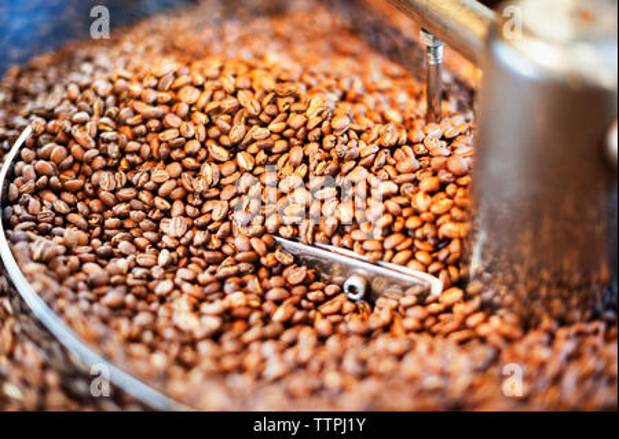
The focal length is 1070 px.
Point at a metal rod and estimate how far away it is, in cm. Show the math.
Pixel: (432, 76)
Opposite edges: (431, 33), (435, 121)
Size in pixels = √((435 − 431)² + (121 − 33)²) = 88 px
True size ≈ 5.0 cm
Distance = focal length × true size ÷ size in pixels = 1070 × 5.0 ÷ 88 = 60.8 cm
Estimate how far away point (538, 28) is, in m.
0.460
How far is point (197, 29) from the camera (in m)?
0.729
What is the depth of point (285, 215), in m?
0.566
